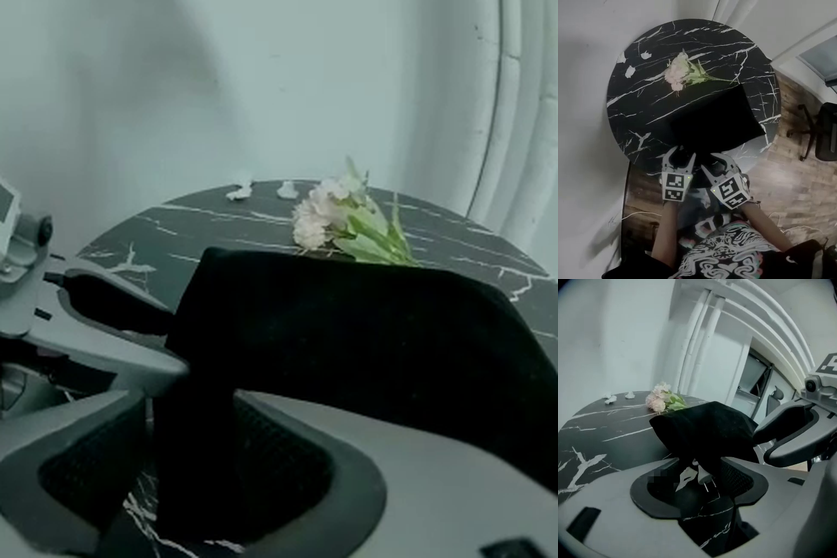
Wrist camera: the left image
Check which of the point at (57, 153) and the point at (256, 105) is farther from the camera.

The point at (256, 105)

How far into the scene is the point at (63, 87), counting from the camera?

27.4 centimeters

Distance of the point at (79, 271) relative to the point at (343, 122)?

77.2 centimeters

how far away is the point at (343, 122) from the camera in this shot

69.1 centimeters

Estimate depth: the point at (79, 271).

14.1 centimeters

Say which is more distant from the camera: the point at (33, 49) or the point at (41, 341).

The point at (33, 49)

